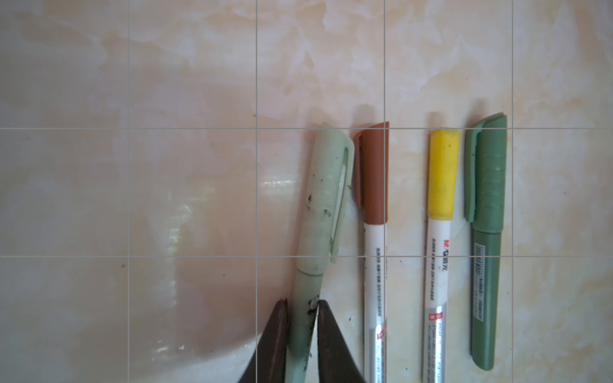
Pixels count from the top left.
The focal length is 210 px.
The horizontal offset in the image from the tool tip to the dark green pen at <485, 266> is 10.3 cm to the right.
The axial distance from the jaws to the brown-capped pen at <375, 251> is 1.3 cm.
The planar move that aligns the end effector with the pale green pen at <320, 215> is 0.9 cm to the right and 3.8 cm up.
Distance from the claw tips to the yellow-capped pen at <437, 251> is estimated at 7.4 cm.
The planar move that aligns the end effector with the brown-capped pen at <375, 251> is 3.5 cm to the right and 1.9 cm up.
